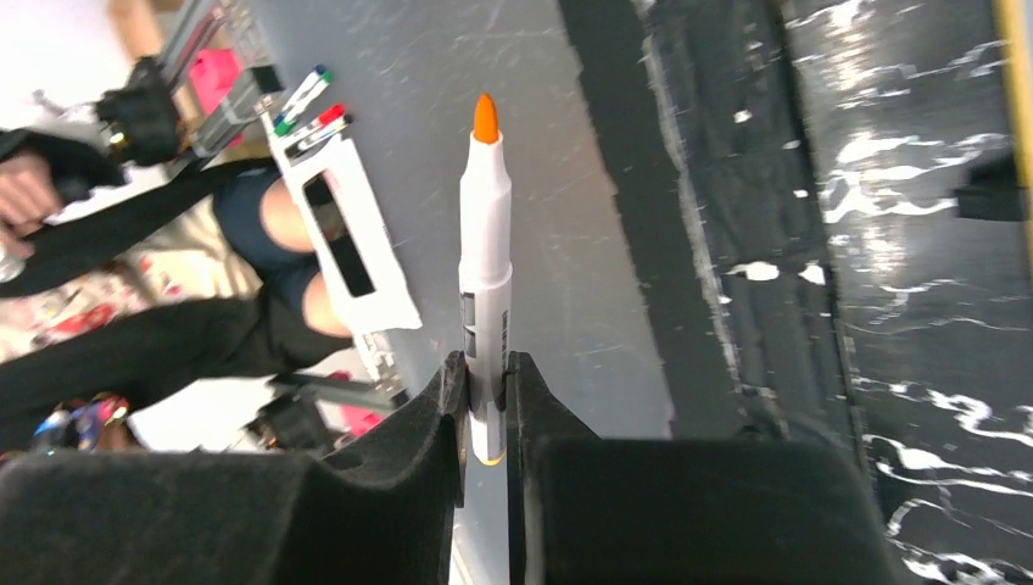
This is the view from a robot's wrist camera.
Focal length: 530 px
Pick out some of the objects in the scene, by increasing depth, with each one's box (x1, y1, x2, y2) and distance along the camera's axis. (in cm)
black plastic sheet: [637, 0, 1033, 583], 26.7 cm
green marker: [273, 65, 333, 136], 52.6 cm
white plastic tray: [261, 113, 423, 380], 62.1 cm
pink box: [189, 49, 241, 146], 67.3 cm

